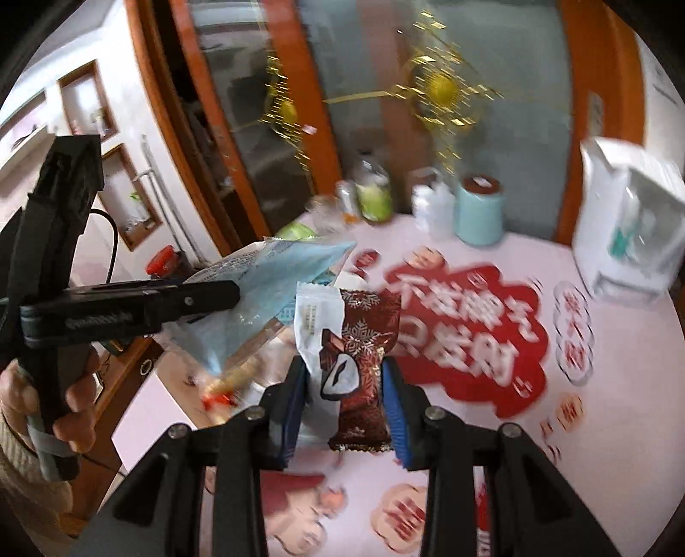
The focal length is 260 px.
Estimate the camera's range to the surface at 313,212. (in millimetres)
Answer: About 658 mm.
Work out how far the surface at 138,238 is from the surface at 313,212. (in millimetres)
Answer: About 1307 mm.
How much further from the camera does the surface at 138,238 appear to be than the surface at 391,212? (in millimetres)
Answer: About 587 mm.
